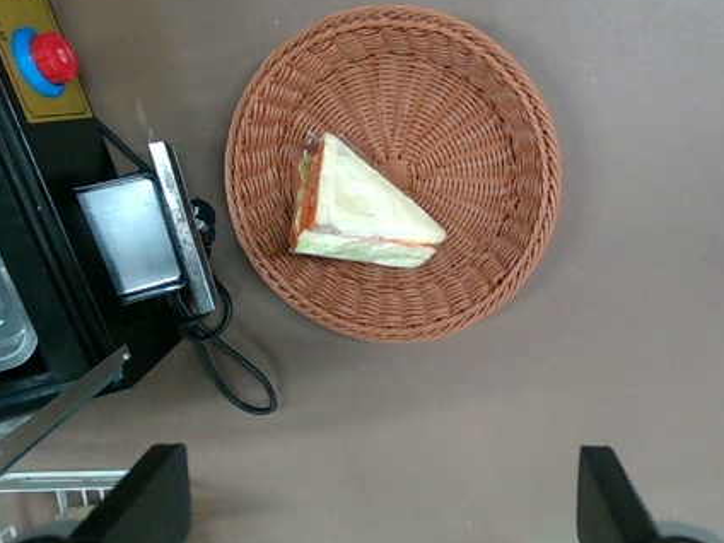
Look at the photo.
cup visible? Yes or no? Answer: No.
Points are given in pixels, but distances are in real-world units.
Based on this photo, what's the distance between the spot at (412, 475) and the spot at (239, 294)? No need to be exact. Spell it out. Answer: Twenty-six centimetres.
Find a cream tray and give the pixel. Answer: Not in frame.
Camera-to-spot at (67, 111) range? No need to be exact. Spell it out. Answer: Sixty centimetres.
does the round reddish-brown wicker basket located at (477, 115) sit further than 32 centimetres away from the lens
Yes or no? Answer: Yes.
